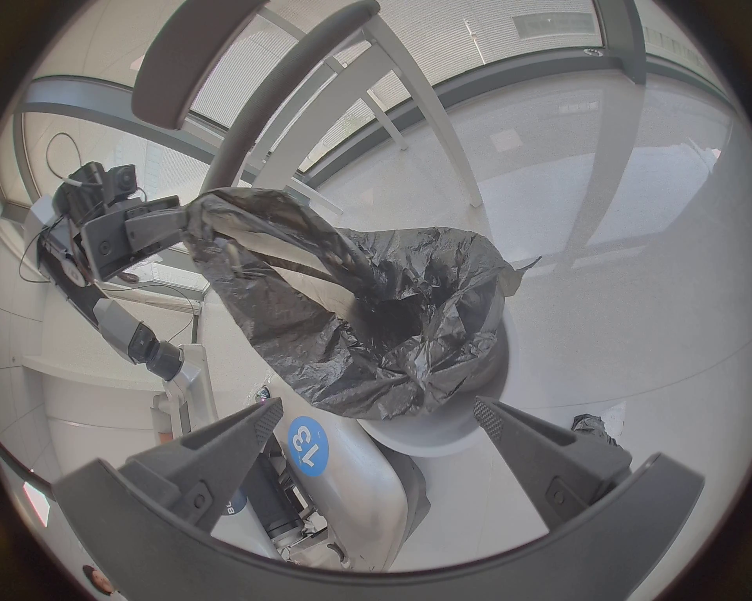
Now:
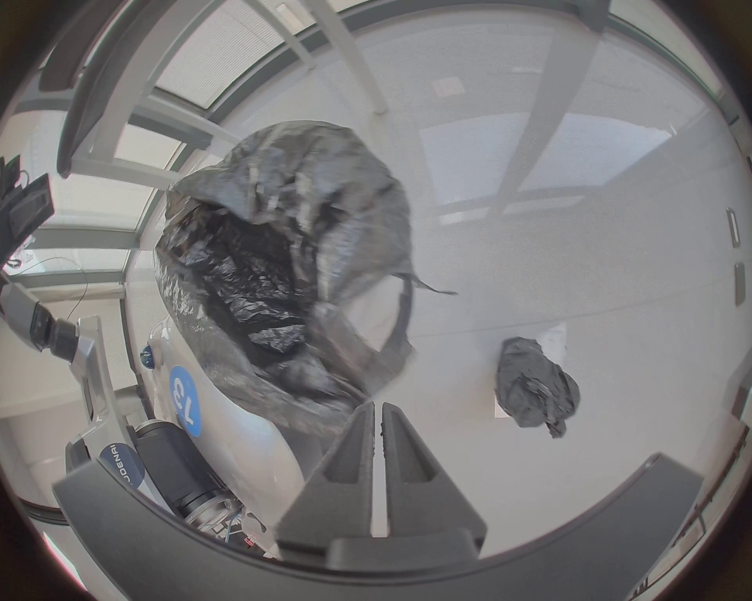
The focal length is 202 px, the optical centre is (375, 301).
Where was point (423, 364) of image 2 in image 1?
hidden
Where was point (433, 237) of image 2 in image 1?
[525, 326]
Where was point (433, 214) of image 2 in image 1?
[525, 307]
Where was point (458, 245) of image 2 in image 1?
[545, 335]
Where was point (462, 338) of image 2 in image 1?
[540, 413]
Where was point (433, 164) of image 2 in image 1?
[526, 261]
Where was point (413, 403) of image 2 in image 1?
[490, 465]
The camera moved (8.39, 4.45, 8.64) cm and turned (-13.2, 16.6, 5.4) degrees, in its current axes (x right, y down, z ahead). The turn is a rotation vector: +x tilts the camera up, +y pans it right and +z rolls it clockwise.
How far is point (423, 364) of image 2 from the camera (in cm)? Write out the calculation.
In image 1: hidden, so can't triangulate
Estimated depth ≈ 33.4 cm
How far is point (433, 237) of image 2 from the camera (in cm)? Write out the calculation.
In image 1: (525, 326)
Lens distortion: too large to triangulate
Estimated depth ≈ 31.1 cm
